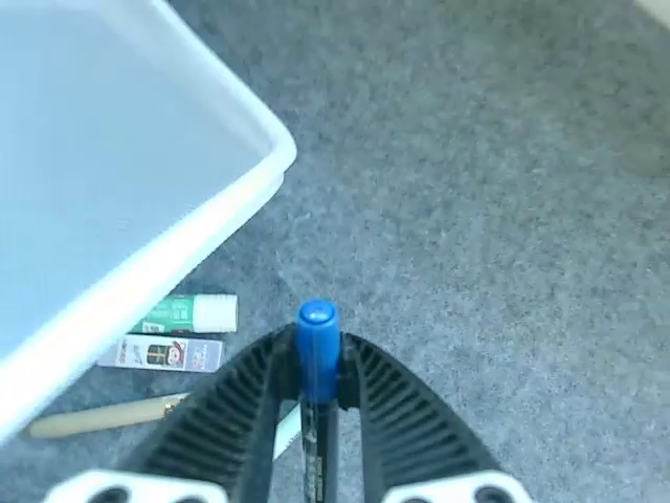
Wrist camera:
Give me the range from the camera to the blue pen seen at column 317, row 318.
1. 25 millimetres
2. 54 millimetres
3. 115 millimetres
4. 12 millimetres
3
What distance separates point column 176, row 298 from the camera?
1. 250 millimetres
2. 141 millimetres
1
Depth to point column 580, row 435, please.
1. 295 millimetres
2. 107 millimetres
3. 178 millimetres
1
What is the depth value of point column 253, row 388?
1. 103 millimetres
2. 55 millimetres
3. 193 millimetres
1
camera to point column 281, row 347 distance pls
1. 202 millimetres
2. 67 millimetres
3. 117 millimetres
3
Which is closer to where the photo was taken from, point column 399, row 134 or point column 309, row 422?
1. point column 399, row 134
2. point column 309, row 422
2
